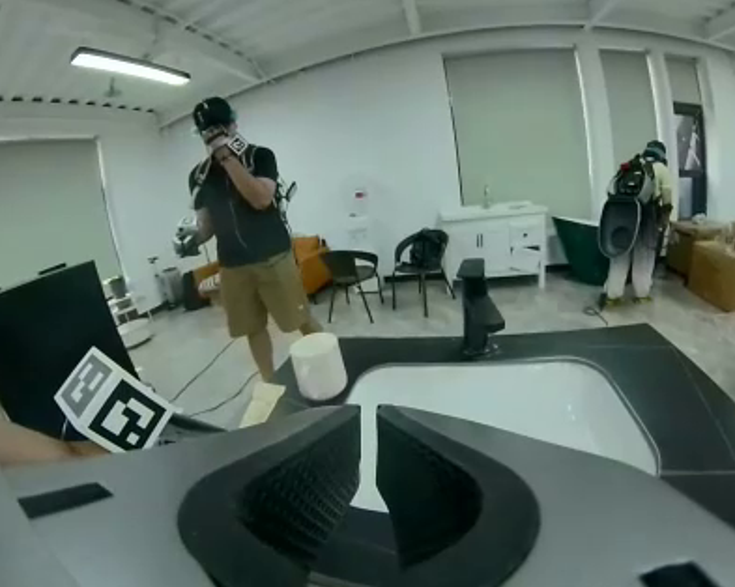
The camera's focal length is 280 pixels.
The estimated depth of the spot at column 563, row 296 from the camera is 7.5 feet.
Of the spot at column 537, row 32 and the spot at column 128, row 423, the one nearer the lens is the spot at column 128, row 423.
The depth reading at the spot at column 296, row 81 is 9.0 feet.
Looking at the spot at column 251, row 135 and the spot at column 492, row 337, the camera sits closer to the spot at column 492, row 337.
